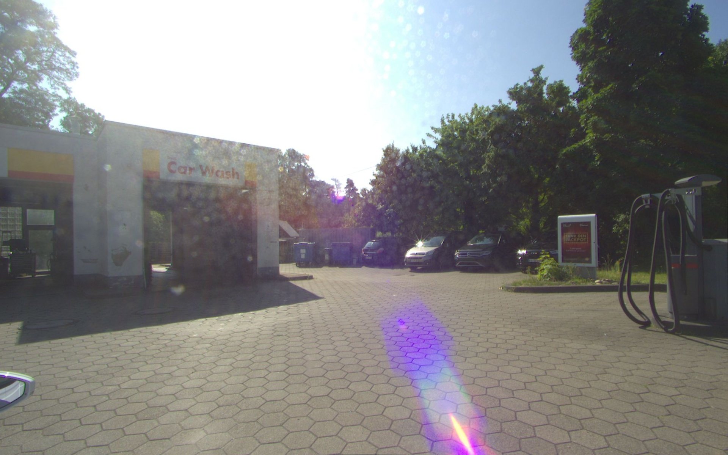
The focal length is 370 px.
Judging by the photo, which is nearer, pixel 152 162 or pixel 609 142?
pixel 152 162

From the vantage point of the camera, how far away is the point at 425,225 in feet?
85.5

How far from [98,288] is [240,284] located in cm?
357

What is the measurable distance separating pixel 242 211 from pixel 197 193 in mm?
1916

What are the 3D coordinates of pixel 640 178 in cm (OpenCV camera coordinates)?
(942, -186, 1272)

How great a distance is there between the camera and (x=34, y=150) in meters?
10.7

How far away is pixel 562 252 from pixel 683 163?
788 cm

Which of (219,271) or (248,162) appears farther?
(219,271)

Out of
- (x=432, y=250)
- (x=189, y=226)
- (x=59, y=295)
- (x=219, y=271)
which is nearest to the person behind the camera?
(x=59, y=295)

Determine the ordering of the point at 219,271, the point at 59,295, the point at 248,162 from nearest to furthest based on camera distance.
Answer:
the point at 59,295
the point at 248,162
the point at 219,271

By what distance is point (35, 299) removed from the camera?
8867 millimetres

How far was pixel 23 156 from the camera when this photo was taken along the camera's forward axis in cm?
1054

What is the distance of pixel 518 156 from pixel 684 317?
12787 mm

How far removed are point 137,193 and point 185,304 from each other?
14.8ft

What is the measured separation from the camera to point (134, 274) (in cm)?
1054

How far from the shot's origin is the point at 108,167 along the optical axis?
33.4 feet

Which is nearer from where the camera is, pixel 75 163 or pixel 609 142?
pixel 75 163

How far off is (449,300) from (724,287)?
4.35 metres

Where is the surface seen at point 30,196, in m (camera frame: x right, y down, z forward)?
(-15.03, -1.62, 16.75)

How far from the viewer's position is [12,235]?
1689cm

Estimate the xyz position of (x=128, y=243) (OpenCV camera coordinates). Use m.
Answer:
(-6.65, 0.23, 10.49)

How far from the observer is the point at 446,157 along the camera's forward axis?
23645 millimetres

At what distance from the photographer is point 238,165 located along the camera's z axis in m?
12.6
